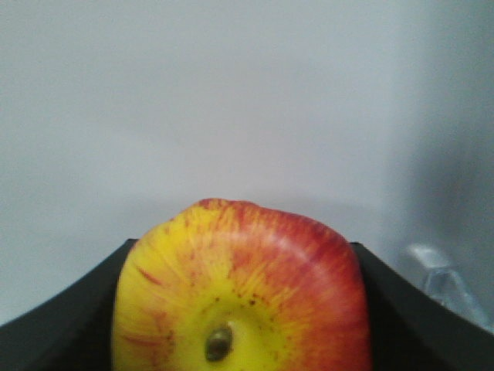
How far from the tips of my gripper is the apple near x=247, y=256?
A: 4.8 centimeters B: 7.0 centimeters C: 10.3 centimeters D: 3.3 centimeters
Answer: D
